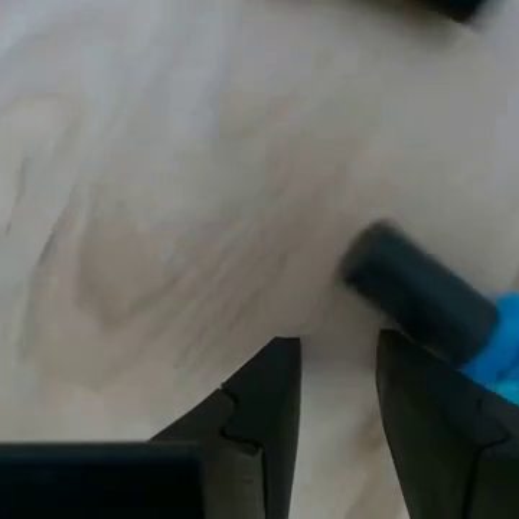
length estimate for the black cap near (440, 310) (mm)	33
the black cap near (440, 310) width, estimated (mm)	15
